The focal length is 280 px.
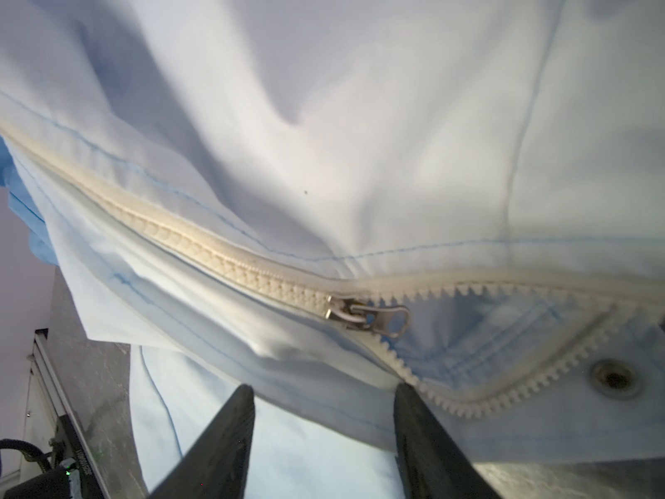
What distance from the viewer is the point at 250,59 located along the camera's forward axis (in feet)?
0.327

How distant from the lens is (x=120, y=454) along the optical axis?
0.984 ft

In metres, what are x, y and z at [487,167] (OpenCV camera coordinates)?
(0.043, -0.021, 0.079)

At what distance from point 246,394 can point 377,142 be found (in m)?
0.089

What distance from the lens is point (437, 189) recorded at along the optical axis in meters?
0.085

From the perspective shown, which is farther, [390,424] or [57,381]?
[57,381]

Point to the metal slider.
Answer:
(341, 312)

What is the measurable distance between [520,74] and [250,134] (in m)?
0.086

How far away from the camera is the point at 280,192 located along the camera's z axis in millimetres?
105

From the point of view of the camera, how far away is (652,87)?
6.5 cm

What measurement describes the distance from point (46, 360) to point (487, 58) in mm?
714

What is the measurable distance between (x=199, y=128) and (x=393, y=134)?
79 millimetres

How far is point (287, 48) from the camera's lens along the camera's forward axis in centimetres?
9.6

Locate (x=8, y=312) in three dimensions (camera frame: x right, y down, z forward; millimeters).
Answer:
(-582, 106, 483)

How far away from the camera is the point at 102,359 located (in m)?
0.334

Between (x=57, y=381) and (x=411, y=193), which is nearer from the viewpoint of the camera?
(x=411, y=193)

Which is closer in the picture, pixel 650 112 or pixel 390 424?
pixel 650 112

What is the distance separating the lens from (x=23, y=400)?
53.7 centimetres
